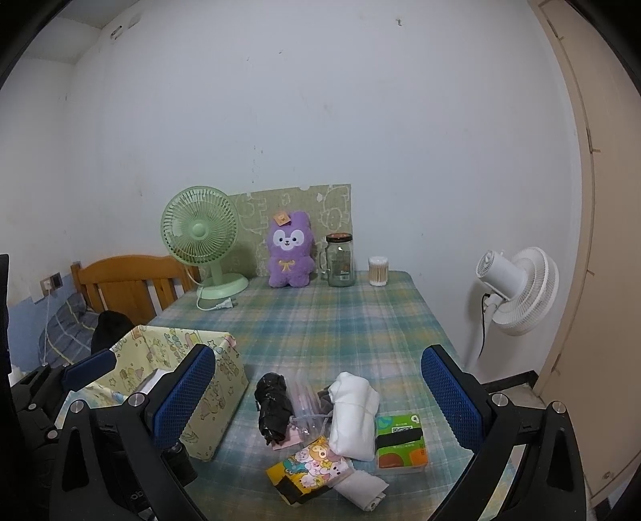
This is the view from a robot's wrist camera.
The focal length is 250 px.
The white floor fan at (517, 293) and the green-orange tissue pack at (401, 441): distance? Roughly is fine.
about 62 cm
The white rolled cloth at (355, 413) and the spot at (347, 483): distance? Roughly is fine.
about 8 cm
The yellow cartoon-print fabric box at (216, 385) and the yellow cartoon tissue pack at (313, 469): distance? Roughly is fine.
about 15 cm
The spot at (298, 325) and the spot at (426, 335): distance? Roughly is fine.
about 26 cm
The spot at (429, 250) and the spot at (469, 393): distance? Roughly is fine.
about 77 cm
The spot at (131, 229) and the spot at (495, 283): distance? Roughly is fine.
about 134 cm
